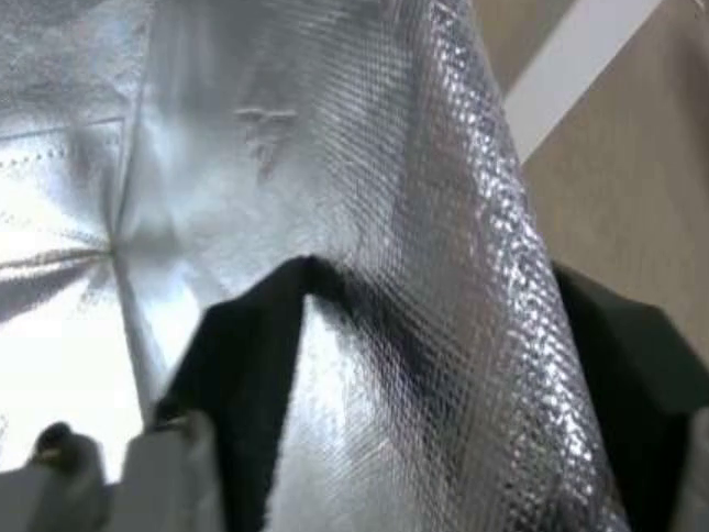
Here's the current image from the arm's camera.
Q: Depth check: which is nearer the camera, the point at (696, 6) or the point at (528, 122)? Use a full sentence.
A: Of the point at (528, 122) and the point at (696, 6), the one nearer the lens is the point at (528, 122).
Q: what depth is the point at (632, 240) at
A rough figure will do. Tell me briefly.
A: The point at (632, 240) lies at roughly 58cm from the camera.
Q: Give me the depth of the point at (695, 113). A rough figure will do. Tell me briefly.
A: The camera is separated from the point at (695, 113) by 79cm.
